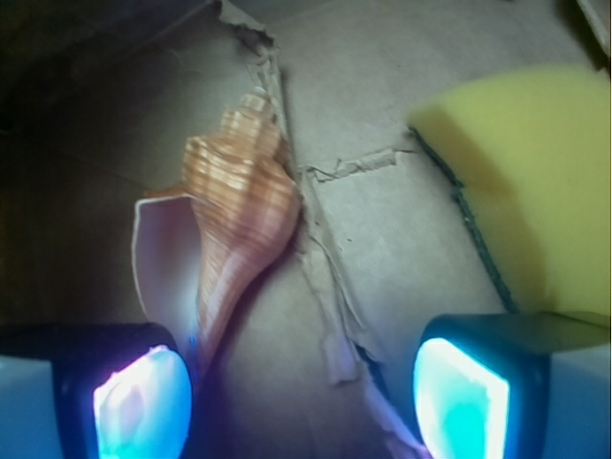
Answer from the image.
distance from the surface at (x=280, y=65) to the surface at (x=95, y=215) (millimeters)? 74 mm
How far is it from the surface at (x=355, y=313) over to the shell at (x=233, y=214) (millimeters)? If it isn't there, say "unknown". 40 mm
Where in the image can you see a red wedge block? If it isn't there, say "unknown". unknown
